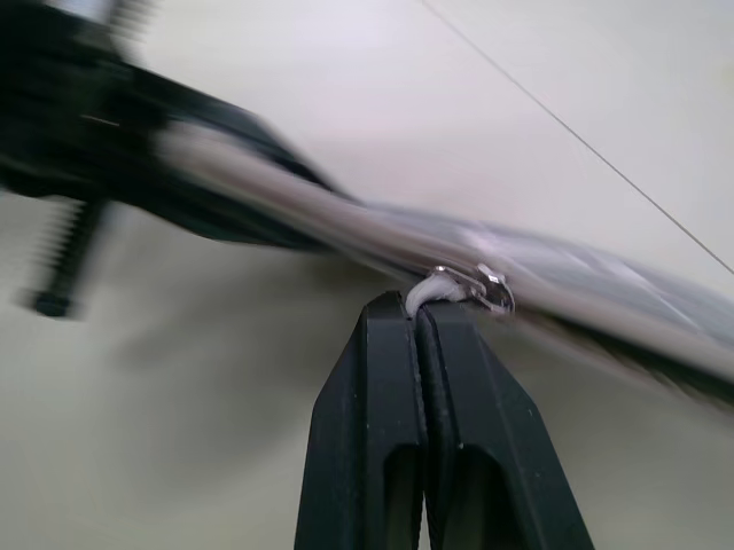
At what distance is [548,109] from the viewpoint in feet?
0.986

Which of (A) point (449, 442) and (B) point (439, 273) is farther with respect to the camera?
(B) point (439, 273)

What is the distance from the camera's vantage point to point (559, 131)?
0.933ft

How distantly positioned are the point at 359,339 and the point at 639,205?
9.30 inches

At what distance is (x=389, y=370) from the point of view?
0.216 feet

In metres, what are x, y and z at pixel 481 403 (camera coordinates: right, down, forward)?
(0.016, 0.018, 0.062)

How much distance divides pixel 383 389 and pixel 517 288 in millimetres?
36

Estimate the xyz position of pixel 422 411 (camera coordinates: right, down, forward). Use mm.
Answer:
(8, 19, 62)

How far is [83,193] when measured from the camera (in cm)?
10.9

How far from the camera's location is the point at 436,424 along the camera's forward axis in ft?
0.200

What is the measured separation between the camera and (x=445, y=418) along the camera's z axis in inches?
2.40

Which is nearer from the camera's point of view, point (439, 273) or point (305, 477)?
point (305, 477)

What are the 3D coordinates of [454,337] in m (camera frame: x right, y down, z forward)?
(0.015, 0.010, 0.072)

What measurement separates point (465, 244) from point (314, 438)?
4.7 centimetres

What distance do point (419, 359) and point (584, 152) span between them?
0.829 feet

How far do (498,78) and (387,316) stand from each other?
29.6 centimetres

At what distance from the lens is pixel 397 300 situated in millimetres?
83

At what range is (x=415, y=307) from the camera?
8.0cm

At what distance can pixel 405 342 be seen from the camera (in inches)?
2.80
